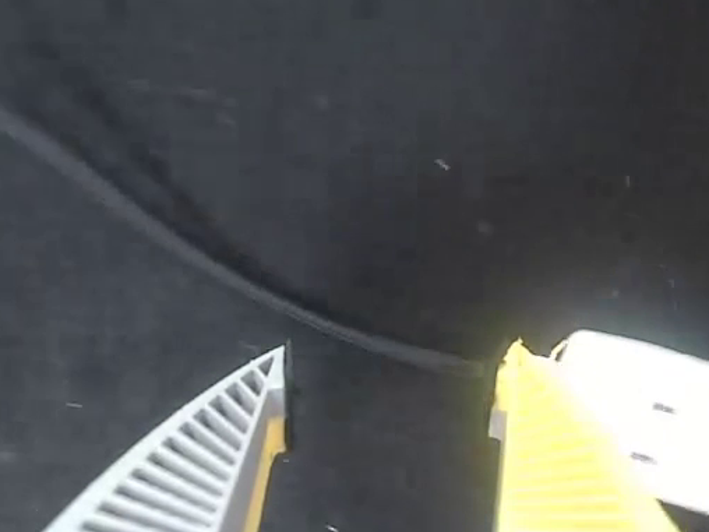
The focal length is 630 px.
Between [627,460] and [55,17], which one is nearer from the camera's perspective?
[627,460]

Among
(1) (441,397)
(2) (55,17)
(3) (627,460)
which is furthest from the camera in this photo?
(1) (441,397)

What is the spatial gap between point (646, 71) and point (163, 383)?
0.13 metres

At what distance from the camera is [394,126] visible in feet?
0.45

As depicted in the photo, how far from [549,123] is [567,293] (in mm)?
39

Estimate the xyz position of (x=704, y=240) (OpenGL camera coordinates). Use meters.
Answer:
(0.079, 0.006, -0.144)

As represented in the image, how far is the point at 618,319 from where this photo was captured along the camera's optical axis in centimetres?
14.8

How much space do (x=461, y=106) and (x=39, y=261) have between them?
0.10m

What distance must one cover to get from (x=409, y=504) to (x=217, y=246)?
79mm

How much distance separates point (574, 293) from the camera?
14.6 centimetres

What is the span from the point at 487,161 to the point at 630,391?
0.06 m

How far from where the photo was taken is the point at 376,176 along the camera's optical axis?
5.48 inches

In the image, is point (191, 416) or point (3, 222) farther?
point (3, 222)

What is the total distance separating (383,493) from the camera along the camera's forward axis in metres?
0.16

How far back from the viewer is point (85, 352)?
146mm

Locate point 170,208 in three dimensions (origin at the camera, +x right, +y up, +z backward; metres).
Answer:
(-0.040, 0.013, -0.140)

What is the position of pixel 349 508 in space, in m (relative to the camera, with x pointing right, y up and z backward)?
(-0.001, -0.060, -0.157)

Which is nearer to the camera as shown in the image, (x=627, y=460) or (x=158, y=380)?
(x=627, y=460)

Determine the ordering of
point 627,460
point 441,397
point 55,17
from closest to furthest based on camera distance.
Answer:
point 627,460 → point 55,17 → point 441,397

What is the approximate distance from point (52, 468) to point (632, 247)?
5.73 inches

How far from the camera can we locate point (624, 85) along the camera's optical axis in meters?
0.14

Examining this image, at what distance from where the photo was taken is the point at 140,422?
0.494 ft

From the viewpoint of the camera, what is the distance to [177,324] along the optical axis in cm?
14.5
